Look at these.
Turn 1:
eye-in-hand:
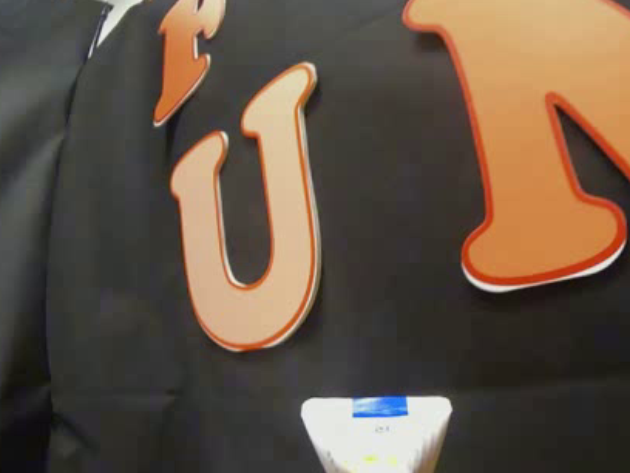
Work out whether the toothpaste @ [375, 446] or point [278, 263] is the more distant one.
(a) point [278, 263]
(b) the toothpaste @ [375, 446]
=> (a) point [278, 263]
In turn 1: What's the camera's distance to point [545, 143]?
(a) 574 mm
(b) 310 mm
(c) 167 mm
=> (b) 310 mm
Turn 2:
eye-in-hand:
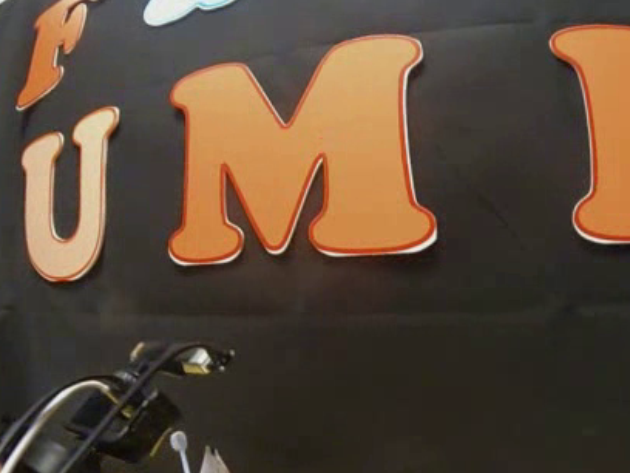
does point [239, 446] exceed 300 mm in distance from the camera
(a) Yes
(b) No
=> (a) Yes
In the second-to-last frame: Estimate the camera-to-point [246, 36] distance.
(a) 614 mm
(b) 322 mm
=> (a) 614 mm
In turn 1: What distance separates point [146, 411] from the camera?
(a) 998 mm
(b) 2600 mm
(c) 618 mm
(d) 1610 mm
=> (c) 618 mm
